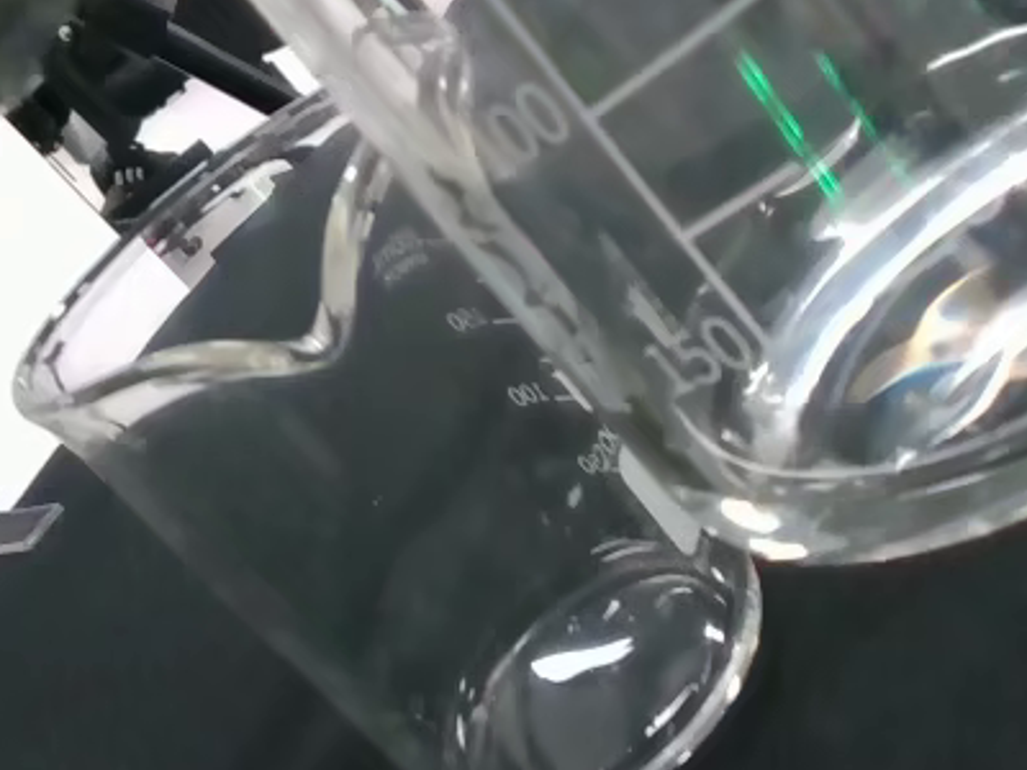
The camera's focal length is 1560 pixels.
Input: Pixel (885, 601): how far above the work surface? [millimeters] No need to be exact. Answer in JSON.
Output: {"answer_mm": 0}
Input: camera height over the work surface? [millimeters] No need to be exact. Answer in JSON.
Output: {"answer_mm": 148}
